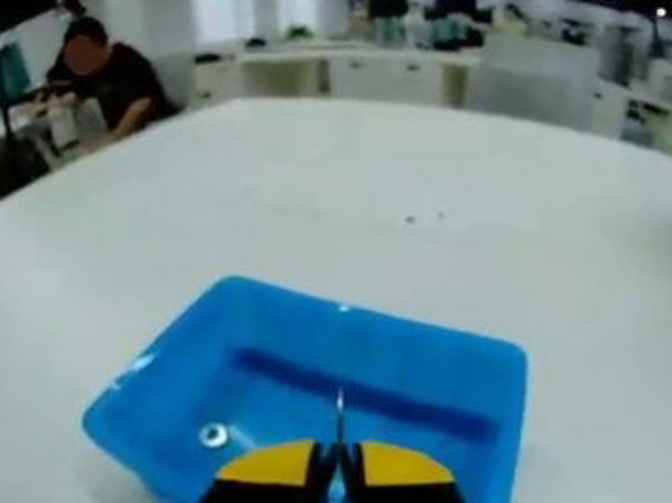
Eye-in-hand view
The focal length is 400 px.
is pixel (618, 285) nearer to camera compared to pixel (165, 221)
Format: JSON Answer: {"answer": true}
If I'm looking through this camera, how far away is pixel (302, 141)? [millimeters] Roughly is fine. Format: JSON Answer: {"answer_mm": 647}
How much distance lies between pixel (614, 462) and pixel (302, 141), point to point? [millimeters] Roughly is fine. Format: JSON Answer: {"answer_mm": 614}
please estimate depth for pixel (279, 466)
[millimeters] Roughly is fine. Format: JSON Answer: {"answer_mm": 85}
